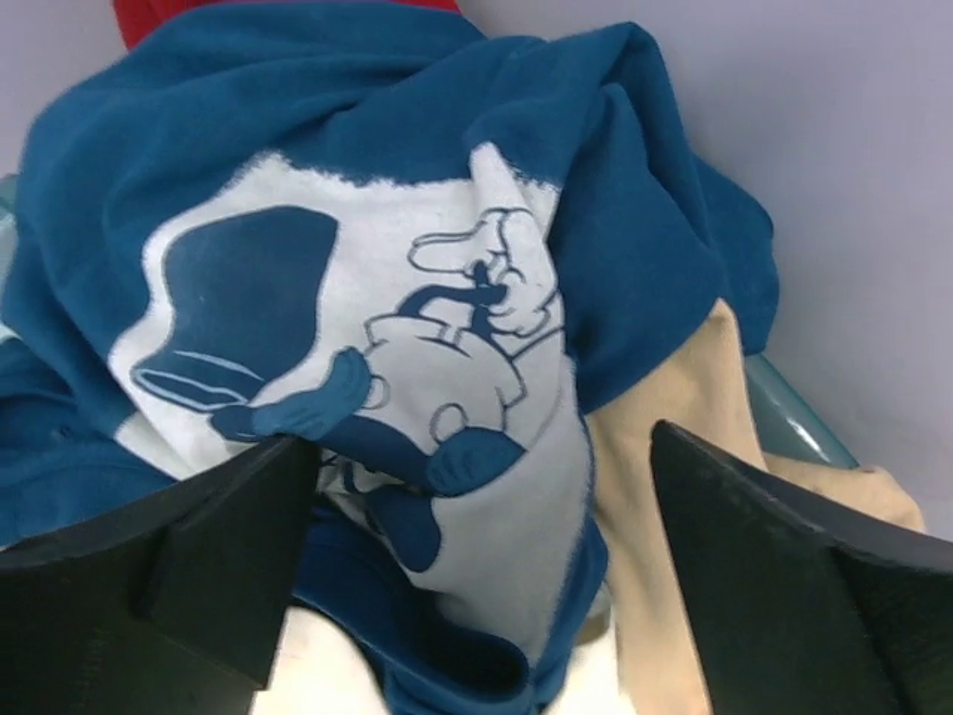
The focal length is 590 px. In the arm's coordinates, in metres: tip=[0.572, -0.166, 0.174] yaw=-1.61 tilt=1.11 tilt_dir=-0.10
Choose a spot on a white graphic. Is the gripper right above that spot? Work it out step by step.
White graphic: pixel (447, 343)
Where the gripper would land: (482, 437)
Gap right in the picture: about -0.010 m
Gap up in the picture: about 0.020 m
Picture right, in the arm's axes = (cos(yaw), sin(yaw)) = (cos(-1.61), sin(-1.61)) = (-0.039, -0.999)
Picture up, in the arm's axes = (-sin(yaw), cos(yaw)) = (0.999, -0.039)
Move = gap right * picture right + gap up * picture up = -0.010 * (-0.039, -0.999) + 0.020 * (0.999, -0.039) = (0.020, 0.009) m
New position = tip + move = (0.572, -0.166) + (0.020, 0.009) = (0.592, -0.157) m
Distance to move = sqrt(0.020^2 + 0.009^2) = 0.022 m
Lined up (within 0.02 m)? 0.022 >= 0.02, so no
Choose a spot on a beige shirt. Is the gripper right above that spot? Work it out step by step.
Beige shirt: pixel (638, 514)
Where the gripper would land: (482, 437)
Gap right in the picture: about 0.055 m
Gap up in the picture: about -0.021 m
Picture right, in the arm's axes = (cos(yaw), sin(yaw)) = (cos(-1.61), sin(-1.61)) = (-0.039, -0.999)
Picture up, in the arm's axes = (-sin(yaw), cos(yaw)) = (0.999, -0.039)
Move = gap right * picture right + gap up * picture up = 0.055 * (-0.039, -0.999) + (-0.021) * (0.999, -0.039) = (-0.023, -0.054) m
New position = tip + move = (0.572, -0.166) + (-0.023, -0.054) = (0.549, -0.220) m
Distance to move = sqrt((-0.023)^2 + (-0.054)^2) = 0.059 m
Lined up (within 0.02 m)? 0.059 >= 0.02, so no
